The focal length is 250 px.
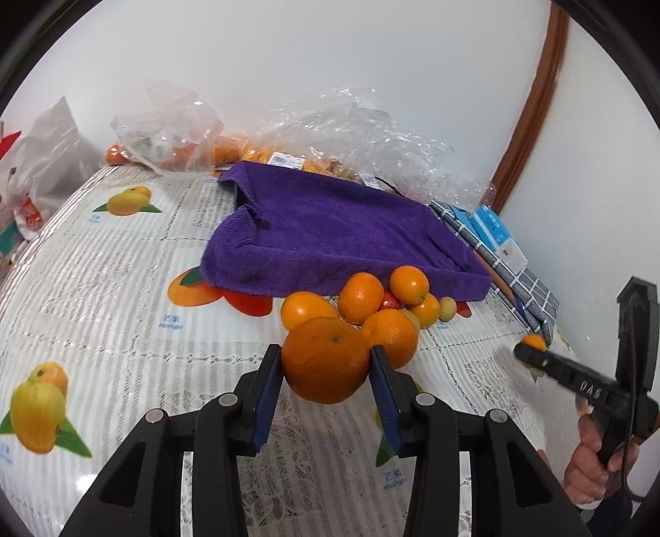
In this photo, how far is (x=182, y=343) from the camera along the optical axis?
5.48 inches

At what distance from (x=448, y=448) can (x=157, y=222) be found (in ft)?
0.924

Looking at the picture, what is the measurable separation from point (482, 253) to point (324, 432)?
374 millimetres

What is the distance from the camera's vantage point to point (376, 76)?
388mm

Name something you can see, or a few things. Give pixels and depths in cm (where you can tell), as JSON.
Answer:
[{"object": "purple towel", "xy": [330, 223], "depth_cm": 30.9}, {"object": "fruit-print tablecloth", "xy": [103, 289]}]

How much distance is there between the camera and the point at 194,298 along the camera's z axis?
0.167 metres

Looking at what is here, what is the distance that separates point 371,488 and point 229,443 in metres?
0.098

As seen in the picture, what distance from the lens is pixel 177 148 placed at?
249mm

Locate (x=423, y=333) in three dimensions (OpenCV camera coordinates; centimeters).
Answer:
(9.2, 4.4, 22.5)

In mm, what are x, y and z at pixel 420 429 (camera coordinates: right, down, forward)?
(30, 45, 66)

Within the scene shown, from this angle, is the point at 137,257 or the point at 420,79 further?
the point at 420,79

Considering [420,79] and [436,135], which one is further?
[436,135]

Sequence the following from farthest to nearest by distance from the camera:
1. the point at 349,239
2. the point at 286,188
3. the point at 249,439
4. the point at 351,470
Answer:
the point at 286,188
the point at 349,239
the point at 351,470
the point at 249,439

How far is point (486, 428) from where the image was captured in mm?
60

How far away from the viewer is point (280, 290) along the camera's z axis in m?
0.191

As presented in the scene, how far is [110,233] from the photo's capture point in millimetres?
177

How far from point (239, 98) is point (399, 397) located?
0.521 m

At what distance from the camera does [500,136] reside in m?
0.530
